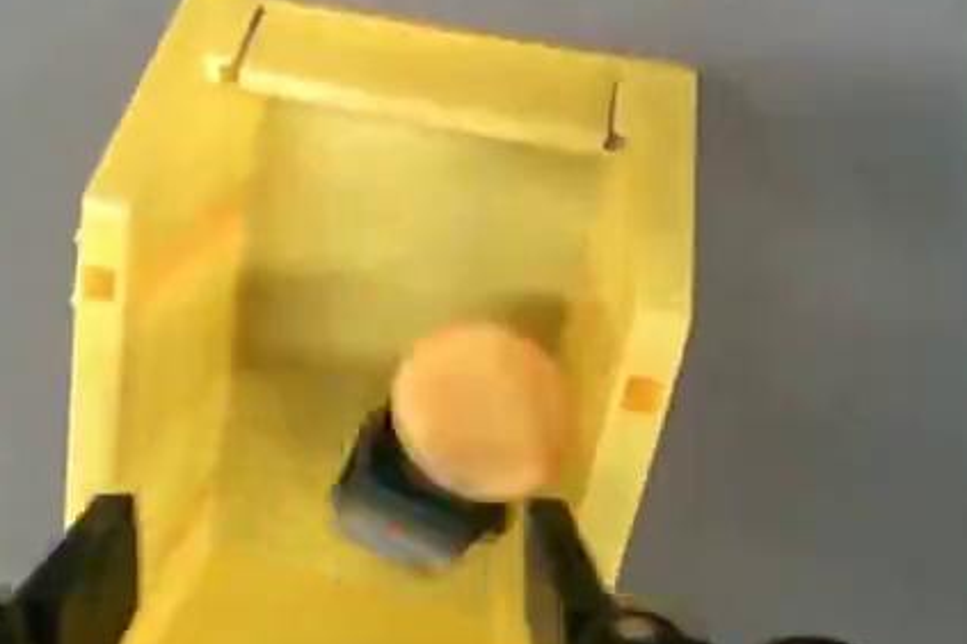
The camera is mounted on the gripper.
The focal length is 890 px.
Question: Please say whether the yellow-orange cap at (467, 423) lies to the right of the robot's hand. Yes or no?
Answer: Yes

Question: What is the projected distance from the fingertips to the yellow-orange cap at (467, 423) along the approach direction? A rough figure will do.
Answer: Roughly 4 cm

